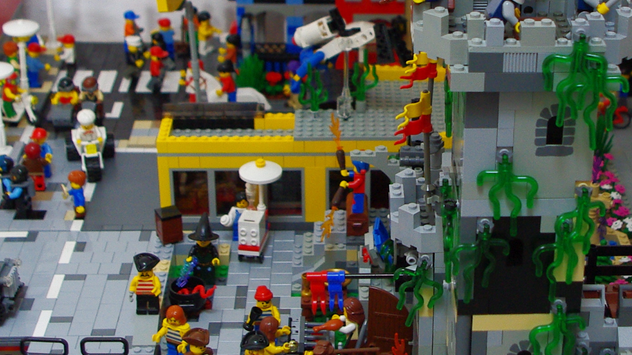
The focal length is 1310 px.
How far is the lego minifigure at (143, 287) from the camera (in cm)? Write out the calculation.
Opposite edges: (146, 252), (145, 314)
Physical size ≈ 4.4 cm
Size in the image = √((146 − 145)² + (314 − 252)²) = 62 px
Distance = focal length × physical size / size in the image = 1310 × 4.4 / 62 = 93.0 cm
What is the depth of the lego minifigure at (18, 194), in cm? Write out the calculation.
Opposite edges: (19, 163), (19, 218)
Physical size ≈ 4.4 cm
Size in the image = 218 − 163 = 55 px
Distance = focal length × physical size / size in the image = 1310 × 4.4 / 55 = 104.8 cm
